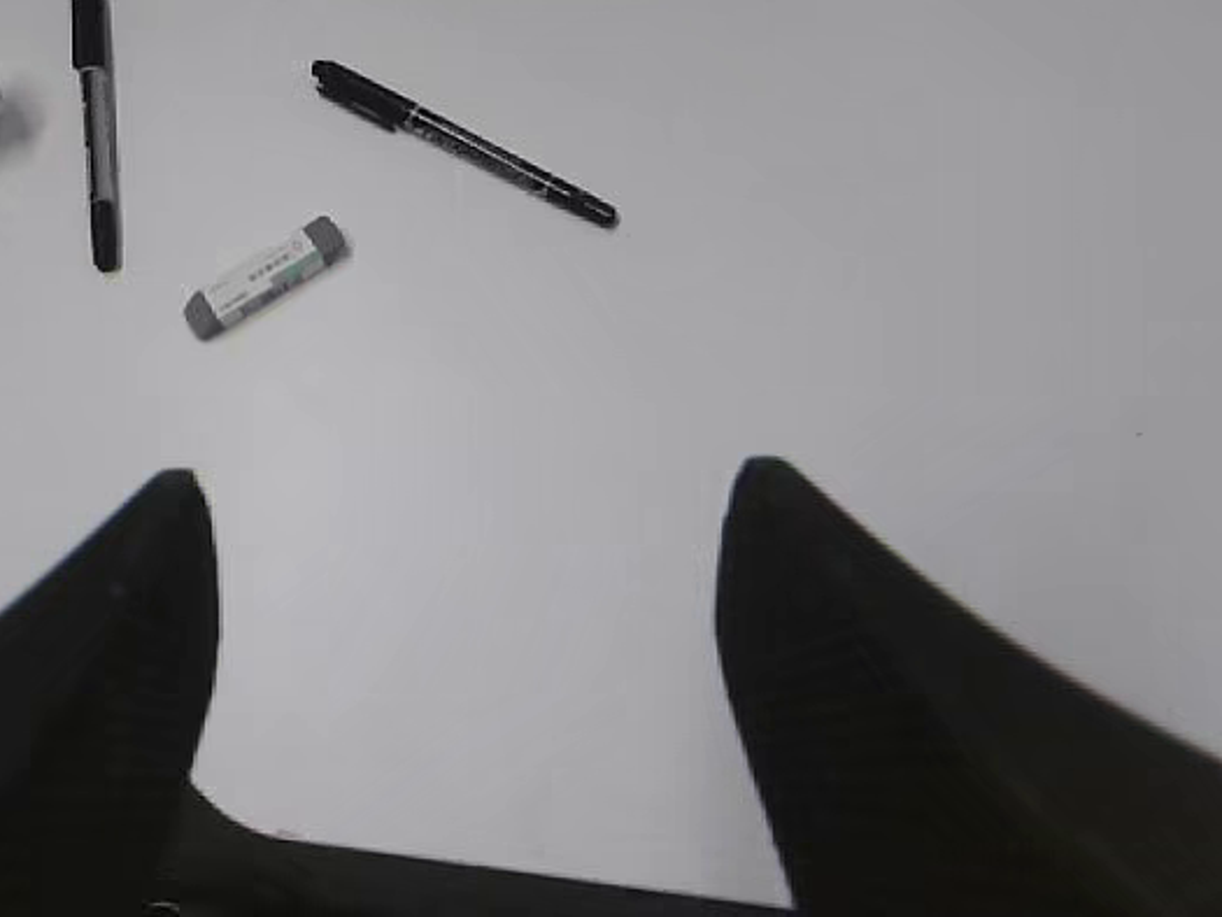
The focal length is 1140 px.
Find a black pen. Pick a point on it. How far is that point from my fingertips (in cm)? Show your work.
Where the fingertips would meet: at (470, 554), depth: about 12.1 cm
Black pen: at (392, 112), depth: about 44.9 cm
Ahead = object depth - fingertip depth = 44.9 - 12.1 = 32.8 cm
Right of the fingertips: about -3.4 cm
Down from the fingertips: about -10.5 cm
Distance = sqrt(ahead^2 + right^2 + down^2) = sqrt(32.8^2 + (-3.4)^2 + (-10.5)^2) = 34.6 cm
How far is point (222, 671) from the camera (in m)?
0.372
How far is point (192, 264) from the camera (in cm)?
43.6
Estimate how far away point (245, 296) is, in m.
0.417
